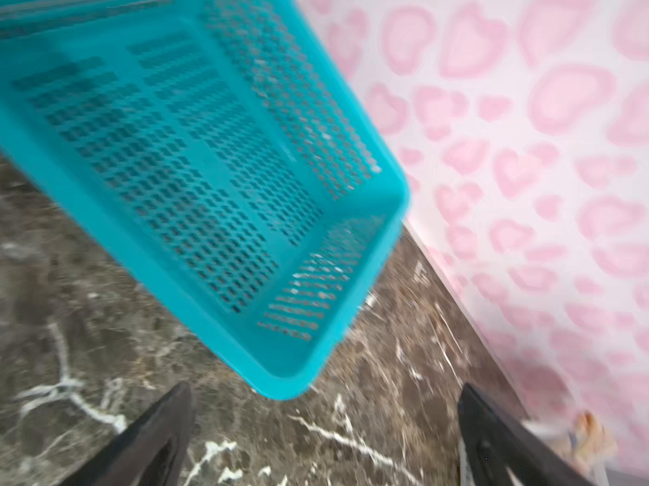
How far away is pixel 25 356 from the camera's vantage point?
188mm

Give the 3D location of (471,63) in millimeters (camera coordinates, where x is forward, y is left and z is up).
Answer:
(334, -180, 206)

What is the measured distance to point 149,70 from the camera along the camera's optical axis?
27.6 cm

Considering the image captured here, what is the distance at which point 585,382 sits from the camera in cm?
52.7

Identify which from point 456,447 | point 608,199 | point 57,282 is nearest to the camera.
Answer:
point 57,282

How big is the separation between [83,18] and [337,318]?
1.096 feet

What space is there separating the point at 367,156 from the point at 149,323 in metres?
0.270

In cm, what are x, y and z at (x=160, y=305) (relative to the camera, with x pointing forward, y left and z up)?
(24.2, 14.6, -5.2)

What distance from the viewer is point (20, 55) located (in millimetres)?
217

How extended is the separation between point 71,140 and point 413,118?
399mm

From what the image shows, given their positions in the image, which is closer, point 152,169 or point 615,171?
point 152,169

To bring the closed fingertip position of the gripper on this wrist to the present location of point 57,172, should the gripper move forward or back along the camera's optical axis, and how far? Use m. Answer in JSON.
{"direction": "forward", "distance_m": 0.043}

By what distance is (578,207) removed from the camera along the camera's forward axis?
14.39 inches

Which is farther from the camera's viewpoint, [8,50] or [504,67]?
[504,67]

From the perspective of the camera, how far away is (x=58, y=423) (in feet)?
0.625

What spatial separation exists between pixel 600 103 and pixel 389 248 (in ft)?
0.912

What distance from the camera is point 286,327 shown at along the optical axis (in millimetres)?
244

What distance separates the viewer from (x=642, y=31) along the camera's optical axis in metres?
0.257

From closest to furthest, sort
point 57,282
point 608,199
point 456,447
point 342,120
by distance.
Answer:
point 57,282, point 342,120, point 608,199, point 456,447

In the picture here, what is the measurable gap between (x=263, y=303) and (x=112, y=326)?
127 millimetres

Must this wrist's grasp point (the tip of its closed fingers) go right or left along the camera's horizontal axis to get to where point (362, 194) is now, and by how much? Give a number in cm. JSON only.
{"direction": "right", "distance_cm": 4.9}

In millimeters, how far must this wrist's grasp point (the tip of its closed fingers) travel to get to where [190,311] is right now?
102

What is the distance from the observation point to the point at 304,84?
0.303 meters

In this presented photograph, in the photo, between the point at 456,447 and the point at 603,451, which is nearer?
the point at 456,447

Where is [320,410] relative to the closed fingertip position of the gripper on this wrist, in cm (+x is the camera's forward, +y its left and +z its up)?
(21.8, 0.3, -12.8)

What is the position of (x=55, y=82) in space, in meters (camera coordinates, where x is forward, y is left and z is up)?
(0.229, 0.228, 0.128)

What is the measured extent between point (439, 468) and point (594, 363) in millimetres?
343
